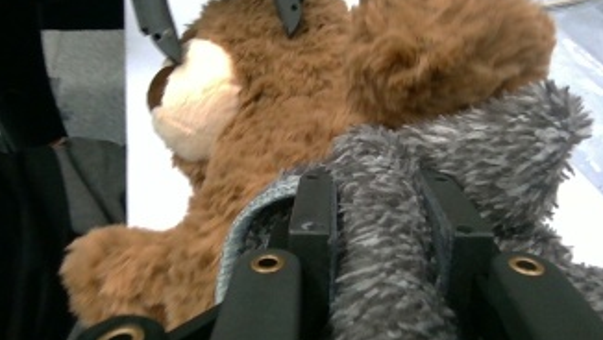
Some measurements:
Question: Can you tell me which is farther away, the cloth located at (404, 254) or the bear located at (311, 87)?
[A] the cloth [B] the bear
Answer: B

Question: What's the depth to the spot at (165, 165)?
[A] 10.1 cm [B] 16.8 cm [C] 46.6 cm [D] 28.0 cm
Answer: D

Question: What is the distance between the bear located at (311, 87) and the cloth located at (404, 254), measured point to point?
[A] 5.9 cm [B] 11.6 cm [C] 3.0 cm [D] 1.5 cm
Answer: B

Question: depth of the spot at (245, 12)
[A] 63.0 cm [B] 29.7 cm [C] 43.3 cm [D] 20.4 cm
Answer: D

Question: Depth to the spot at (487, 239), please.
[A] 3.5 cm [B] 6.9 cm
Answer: B

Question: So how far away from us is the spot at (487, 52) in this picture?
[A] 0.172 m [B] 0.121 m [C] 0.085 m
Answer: B

